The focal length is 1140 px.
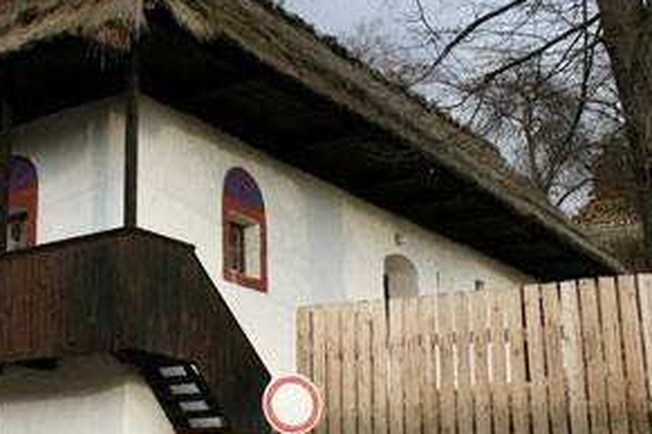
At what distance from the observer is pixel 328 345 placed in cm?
937

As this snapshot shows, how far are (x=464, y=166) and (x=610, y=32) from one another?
703 cm

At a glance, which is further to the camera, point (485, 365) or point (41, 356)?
point (41, 356)

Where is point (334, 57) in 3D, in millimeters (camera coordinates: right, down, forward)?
(131, -2574, 18459)

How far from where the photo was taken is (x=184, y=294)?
11.2 meters

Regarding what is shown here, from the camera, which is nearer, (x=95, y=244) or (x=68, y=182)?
(x=95, y=244)

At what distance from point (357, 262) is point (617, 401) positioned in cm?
816

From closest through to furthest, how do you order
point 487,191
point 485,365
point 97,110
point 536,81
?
point 485,365 < point 536,81 < point 97,110 < point 487,191

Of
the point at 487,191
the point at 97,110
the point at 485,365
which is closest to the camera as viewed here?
the point at 485,365

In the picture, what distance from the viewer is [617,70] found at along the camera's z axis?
9.96m

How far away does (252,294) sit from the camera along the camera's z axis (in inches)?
534

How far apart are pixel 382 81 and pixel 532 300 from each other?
11.4 m

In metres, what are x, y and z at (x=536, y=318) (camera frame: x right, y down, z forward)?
(1.53, 0.75, 8.52)

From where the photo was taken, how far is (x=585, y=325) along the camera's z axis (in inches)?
328

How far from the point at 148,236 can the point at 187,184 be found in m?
2.07

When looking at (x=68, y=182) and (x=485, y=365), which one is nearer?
(x=485, y=365)

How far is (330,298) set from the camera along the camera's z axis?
15.3 metres

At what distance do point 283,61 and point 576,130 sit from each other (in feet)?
11.1

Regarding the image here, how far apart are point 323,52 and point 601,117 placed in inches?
298

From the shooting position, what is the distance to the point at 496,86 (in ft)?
34.6

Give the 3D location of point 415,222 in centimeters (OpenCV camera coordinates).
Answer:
(139, 9, 1814)

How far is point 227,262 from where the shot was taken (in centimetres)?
1330

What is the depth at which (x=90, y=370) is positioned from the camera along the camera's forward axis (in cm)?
1141
